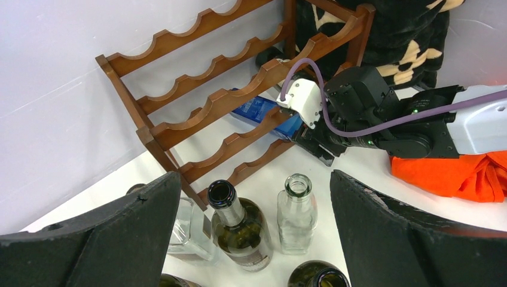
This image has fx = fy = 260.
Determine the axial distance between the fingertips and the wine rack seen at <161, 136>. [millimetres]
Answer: 149
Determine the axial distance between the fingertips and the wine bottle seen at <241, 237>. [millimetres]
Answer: 33
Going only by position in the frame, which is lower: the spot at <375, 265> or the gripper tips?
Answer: The spot at <375, 265>.
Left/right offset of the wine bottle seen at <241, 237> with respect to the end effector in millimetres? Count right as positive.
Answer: -18
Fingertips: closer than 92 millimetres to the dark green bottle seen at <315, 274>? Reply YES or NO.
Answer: NO.
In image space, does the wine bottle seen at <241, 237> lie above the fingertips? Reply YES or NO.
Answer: NO.
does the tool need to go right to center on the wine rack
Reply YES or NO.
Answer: NO.
